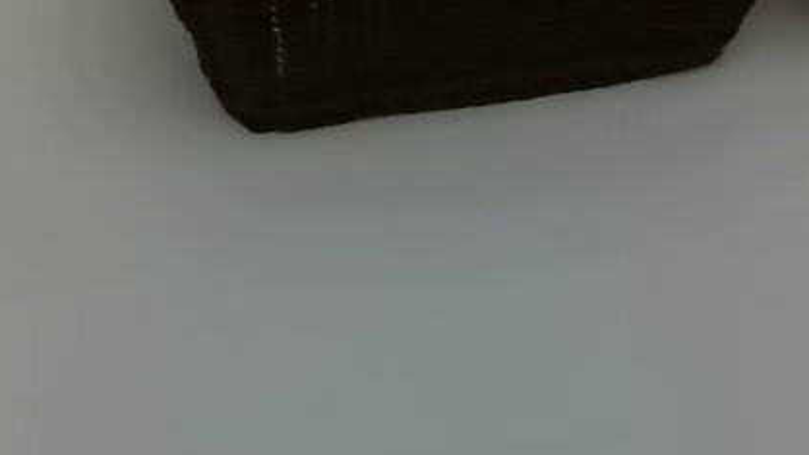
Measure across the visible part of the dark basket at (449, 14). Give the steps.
Actual span: about 24.8 cm
Opposite edges: (188, 27), (738, 27)
Span in the image = 738 - 188 = 550 px
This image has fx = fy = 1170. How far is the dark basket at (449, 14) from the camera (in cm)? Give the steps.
Depth = focal length * actual span / span in the image = 1170 * 24.8 / 550 = 52.8 cm
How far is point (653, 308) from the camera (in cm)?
48.4
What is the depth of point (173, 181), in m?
0.524
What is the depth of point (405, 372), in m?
0.460
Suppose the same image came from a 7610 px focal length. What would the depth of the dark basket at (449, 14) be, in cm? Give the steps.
Depth = focal length * actual span / span in the image = 7610 * 24.8 / 550 = 343.1 cm
